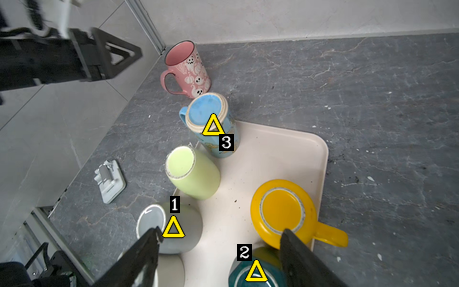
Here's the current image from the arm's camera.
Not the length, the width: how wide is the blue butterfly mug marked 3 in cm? 7.2
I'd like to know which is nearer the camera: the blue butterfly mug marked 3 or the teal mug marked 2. teal mug
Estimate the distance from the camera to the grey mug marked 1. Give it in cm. 24.7
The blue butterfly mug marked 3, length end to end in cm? 13.4
